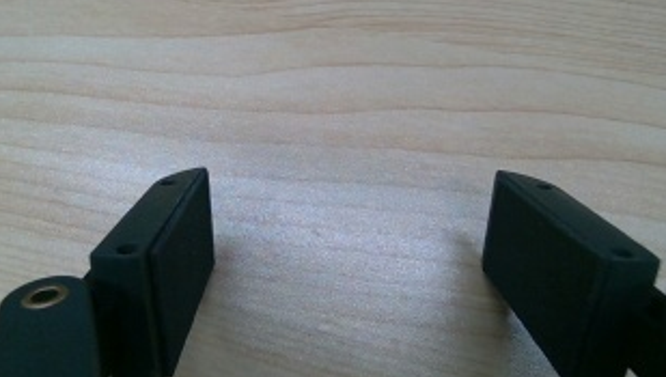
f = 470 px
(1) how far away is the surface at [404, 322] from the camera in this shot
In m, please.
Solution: about 0.10 m
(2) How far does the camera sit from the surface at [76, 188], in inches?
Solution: about 4 in
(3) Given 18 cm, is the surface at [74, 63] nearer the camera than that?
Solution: yes
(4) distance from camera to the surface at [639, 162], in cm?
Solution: about 13 cm
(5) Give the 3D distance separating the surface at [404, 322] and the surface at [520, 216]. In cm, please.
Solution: about 4 cm
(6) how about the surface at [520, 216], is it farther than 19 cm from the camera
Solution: no
